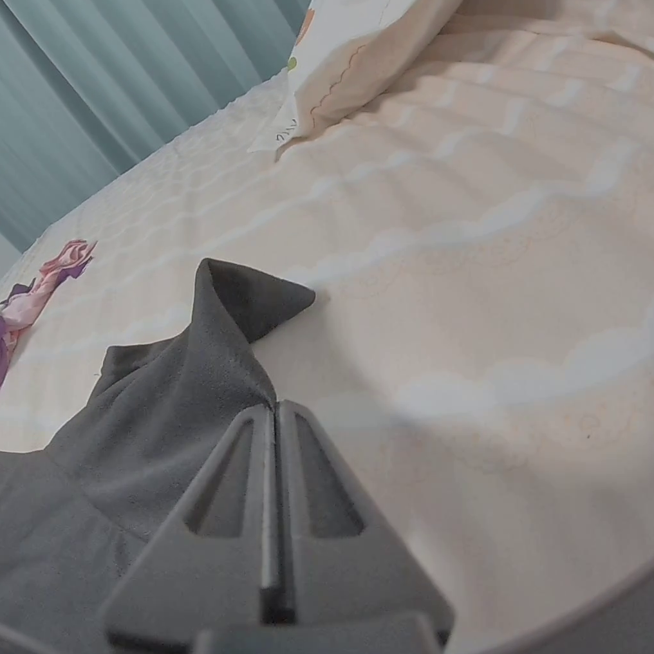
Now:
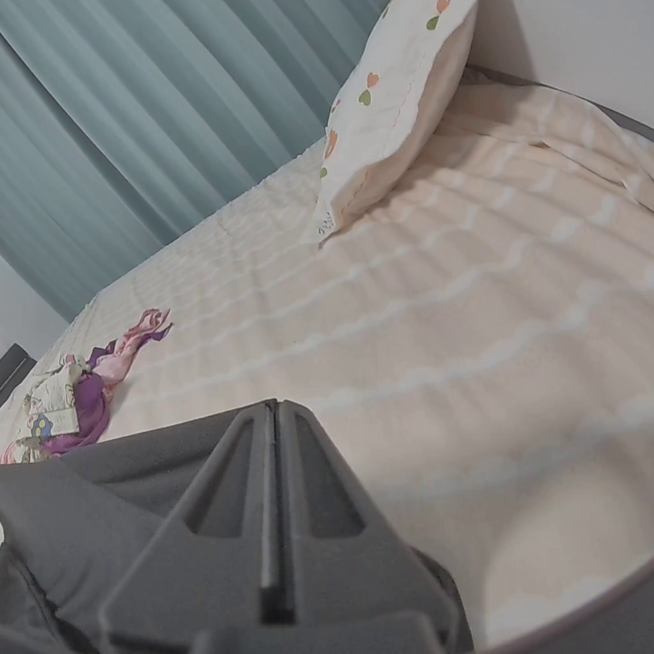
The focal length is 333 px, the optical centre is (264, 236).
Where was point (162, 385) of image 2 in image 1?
[59, 336]
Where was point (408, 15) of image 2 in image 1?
out of view
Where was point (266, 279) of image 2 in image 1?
[202, 202]
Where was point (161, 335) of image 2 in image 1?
[78, 271]
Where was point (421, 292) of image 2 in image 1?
[436, 222]
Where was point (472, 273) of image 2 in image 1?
[532, 196]
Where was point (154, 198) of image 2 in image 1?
[113, 124]
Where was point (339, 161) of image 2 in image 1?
[314, 43]
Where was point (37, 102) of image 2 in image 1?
out of view
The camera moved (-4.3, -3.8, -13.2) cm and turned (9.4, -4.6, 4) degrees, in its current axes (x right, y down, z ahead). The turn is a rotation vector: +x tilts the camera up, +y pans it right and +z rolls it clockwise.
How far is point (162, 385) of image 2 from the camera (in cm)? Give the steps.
Match in image 1: (59, 336)
Lens distortion: too large to triangulate
Estimated depth ≈ 45.2 cm
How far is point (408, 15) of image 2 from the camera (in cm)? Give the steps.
Match in image 1: out of view, so can't triangulate
Estimated depth ≈ 34.7 cm
